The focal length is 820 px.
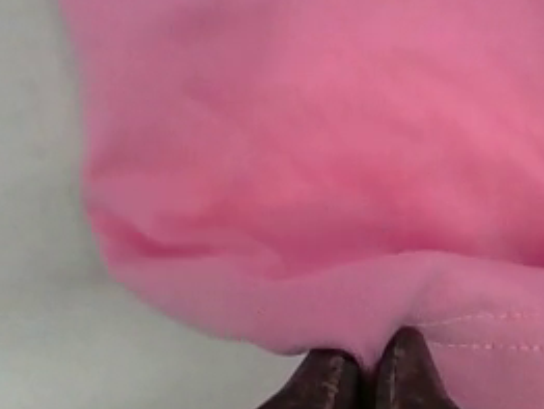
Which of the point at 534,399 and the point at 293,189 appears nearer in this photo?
the point at 534,399

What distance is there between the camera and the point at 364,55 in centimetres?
18.5

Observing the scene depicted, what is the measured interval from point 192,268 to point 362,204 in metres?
0.042

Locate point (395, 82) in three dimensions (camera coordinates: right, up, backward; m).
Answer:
(0.029, 0.028, -0.187)

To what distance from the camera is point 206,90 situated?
0.188 metres

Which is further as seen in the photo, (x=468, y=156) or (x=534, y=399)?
(x=468, y=156)

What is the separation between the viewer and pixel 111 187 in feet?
0.631

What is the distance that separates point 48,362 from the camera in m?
0.217

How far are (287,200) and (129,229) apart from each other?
3.7 centimetres

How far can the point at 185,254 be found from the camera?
195 mm

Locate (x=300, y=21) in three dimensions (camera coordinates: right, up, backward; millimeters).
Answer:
(7, 40, -184)

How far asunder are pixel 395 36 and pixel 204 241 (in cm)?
6.4

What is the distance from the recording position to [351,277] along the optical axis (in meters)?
0.180

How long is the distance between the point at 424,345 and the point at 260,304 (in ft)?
0.214

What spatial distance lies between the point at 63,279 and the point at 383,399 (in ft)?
0.404

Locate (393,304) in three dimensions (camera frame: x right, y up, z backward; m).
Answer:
(0.025, -0.020, -0.165)

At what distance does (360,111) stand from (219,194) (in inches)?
1.49

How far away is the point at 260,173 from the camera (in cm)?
19.3

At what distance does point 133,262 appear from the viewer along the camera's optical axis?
0.197 metres

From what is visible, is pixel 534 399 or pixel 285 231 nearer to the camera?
pixel 534 399

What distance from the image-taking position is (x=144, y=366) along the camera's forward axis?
218 millimetres
